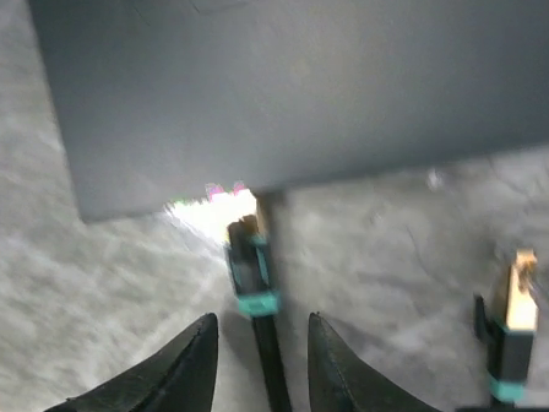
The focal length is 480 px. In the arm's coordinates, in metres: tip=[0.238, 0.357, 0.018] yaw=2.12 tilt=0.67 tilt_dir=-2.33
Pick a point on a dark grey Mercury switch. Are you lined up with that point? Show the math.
Dark grey Mercury switch: at (261, 81)
Spot straight below the gripper: (261, 327)
Error right in the picture: about 0.005 m
Error up in the picture: about 0.068 m
Picture right, in the arm's axes = (cos(yaw), sin(yaw)) = (cos(2.12), sin(2.12)) = (-0.522, 0.853)
Picture up, in the arm's axes = (-sin(yaw), cos(yaw)) = (-0.853, -0.522)
Move = error right * picture right + error up * picture up = 0.005 * (-0.522, 0.853) + 0.068 * (-0.853, -0.522) = (-0.061, -0.031) m
New position = tip + move = (0.238, 0.357) + (-0.061, -0.031) = (0.177, 0.326) m
Length of the move = sqrt((-0.061)^2 + (-0.031)^2) = 0.068 m
Lined up (within 0.02 m)? 0.068 >= 0.02, so no
